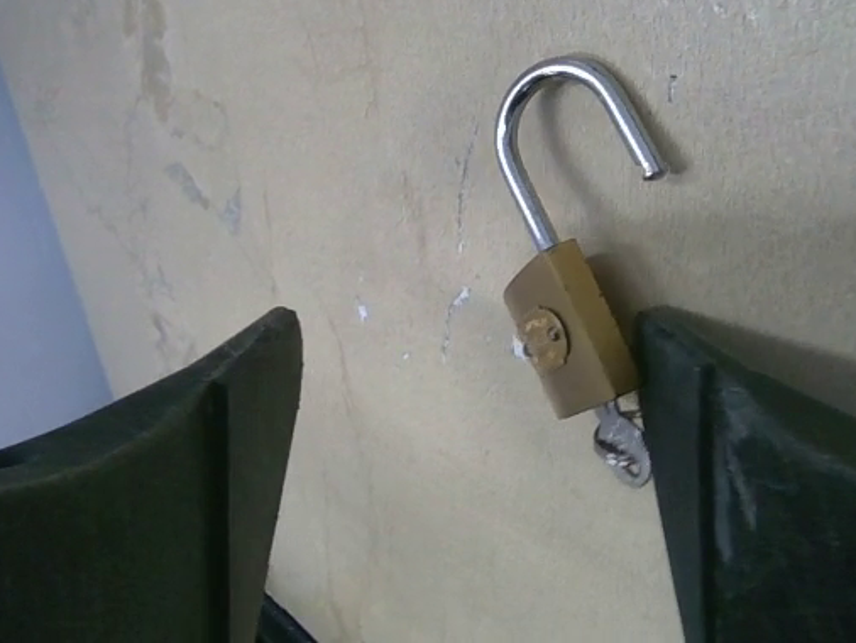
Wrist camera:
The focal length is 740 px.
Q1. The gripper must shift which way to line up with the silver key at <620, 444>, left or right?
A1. right

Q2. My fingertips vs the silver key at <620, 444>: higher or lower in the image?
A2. higher

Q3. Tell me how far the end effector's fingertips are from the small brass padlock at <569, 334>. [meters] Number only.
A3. 0.02

